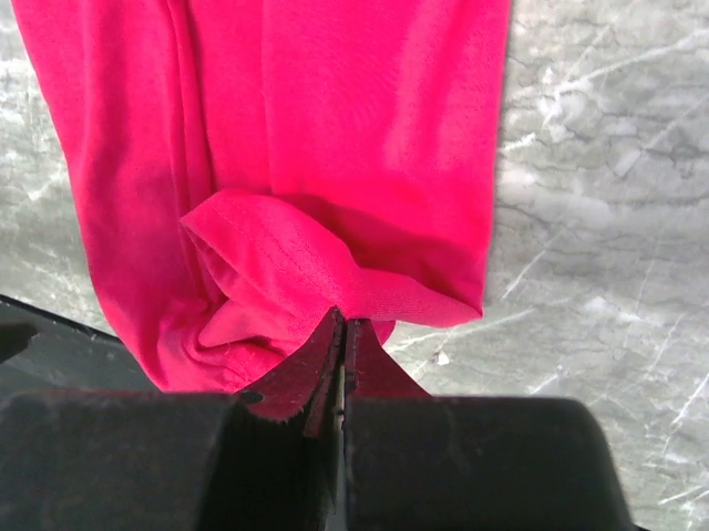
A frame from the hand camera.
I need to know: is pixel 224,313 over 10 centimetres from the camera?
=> Yes.
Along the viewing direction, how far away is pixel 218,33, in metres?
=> About 0.183 metres.
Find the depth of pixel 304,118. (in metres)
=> About 0.185 metres.
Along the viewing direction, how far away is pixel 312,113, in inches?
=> About 7.2 inches.
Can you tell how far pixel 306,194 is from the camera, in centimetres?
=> About 20.1 centimetres.
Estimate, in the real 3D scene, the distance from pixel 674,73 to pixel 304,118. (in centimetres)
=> About 13.7 centimetres.
